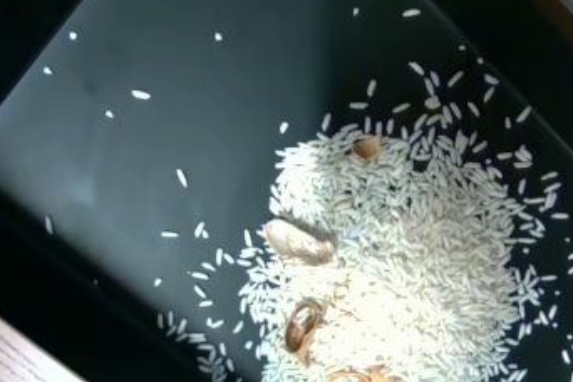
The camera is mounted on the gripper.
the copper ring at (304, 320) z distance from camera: 21.9 cm.
